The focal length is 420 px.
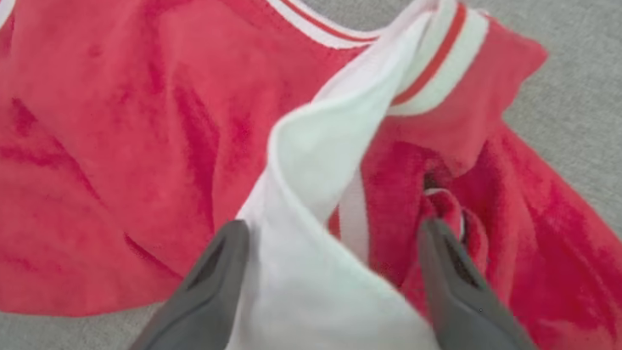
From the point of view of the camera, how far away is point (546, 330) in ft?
0.460

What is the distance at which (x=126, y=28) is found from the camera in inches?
6.03

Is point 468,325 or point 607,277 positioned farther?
point 607,277

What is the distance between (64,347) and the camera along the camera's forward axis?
191mm

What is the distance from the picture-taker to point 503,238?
0.443ft

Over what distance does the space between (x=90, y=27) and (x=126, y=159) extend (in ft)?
0.186

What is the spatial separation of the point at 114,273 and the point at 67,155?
4.8 centimetres

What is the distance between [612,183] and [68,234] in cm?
21.0

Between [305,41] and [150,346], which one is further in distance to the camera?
[305,41]

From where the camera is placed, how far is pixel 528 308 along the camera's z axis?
0.466ft

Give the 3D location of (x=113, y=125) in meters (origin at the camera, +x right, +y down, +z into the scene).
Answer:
(-0.069, -0.017, 0.148)

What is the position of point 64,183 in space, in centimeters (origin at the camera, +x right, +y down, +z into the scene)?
(-9.3, 0.3, 16.1)

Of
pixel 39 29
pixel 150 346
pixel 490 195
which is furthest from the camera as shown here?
pixel 39 29

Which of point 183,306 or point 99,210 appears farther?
point 99,210

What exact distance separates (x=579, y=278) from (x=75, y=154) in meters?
0.180

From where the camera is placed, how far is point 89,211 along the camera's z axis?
0.519 ft

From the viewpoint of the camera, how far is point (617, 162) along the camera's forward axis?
0.163 metres

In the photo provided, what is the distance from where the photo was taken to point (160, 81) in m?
0.151

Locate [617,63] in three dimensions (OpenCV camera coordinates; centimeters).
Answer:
(12.8, -4.7, 17.0)

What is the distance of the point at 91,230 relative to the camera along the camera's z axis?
15.8 centimetres

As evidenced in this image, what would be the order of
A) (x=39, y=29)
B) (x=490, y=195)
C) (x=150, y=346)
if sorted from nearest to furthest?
(x=150, y=346) < (x=490, y=195) < (x=39, y=29)

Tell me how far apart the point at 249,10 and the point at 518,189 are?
121 mm
